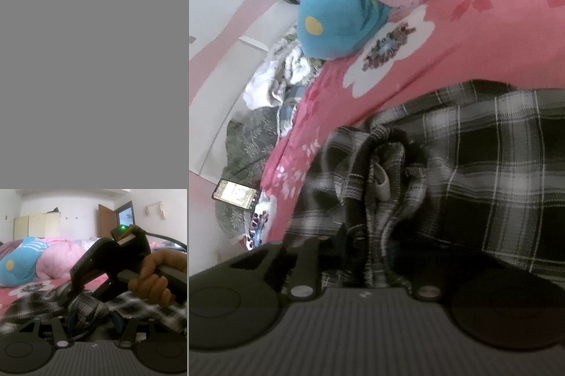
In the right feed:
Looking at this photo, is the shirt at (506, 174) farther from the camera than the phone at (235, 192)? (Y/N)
N
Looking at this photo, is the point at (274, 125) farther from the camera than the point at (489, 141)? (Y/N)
Y
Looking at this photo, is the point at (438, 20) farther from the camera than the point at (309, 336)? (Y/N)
Y
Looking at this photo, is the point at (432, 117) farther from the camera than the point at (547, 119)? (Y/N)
Y
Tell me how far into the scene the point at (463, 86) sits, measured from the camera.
approx. 15.4 cm
